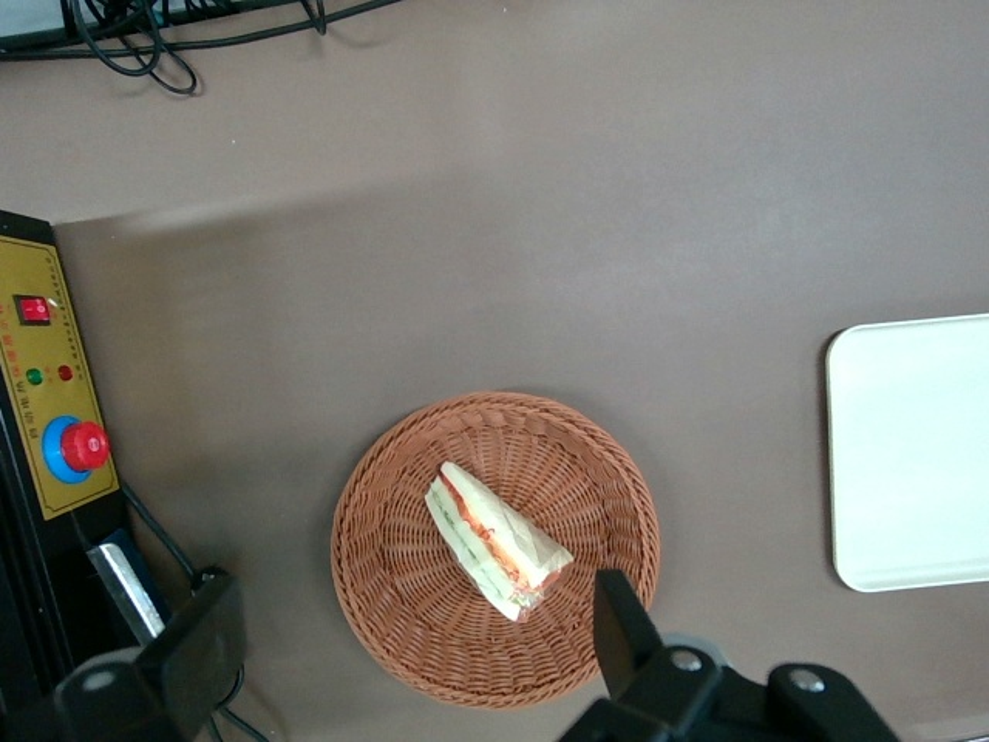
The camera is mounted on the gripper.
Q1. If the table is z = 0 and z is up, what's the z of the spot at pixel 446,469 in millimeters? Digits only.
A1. 25

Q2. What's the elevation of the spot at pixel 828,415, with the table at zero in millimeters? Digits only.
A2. 0

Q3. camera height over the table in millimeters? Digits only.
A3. 575

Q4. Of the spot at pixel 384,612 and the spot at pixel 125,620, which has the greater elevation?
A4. spot at pixel 125,620

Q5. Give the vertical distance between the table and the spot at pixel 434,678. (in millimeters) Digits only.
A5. 50

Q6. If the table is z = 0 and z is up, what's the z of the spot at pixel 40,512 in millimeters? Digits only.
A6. 122

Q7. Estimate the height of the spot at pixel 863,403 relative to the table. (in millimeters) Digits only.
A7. 0

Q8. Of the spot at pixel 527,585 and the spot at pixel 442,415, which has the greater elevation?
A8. spot at pixel 527,585

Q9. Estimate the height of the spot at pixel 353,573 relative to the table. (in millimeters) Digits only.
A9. 47

